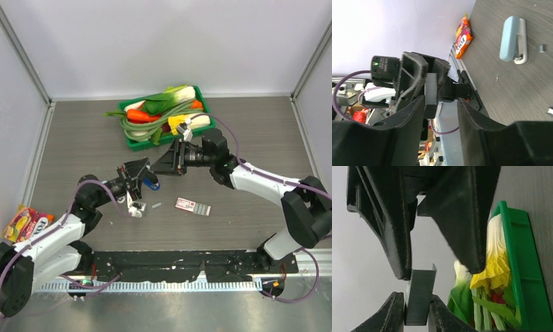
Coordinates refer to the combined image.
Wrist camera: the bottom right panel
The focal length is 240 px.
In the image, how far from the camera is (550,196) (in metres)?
0.441

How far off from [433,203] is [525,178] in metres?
0.431

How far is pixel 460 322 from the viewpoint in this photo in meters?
0.094

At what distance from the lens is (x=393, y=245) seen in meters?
0.116

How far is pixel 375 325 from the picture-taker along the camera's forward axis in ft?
0.286

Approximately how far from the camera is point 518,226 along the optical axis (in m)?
0.480

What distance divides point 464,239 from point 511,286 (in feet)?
0.928

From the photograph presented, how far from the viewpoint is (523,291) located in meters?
0.392

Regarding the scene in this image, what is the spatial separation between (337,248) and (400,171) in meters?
0.601

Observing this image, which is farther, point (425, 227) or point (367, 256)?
point (425, 227)

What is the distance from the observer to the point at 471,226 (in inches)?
5.23

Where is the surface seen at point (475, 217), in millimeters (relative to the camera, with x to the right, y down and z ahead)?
(18, -17, 133)

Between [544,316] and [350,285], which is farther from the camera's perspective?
[350,285]

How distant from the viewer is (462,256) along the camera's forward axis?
14.0cm

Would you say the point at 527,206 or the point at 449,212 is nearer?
the point at 449,212

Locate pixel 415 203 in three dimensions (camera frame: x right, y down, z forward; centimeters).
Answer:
(-2.6, -4.1, 21.9)

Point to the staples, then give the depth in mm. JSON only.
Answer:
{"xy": [420, 289], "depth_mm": 119}

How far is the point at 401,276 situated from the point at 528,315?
1.019ft
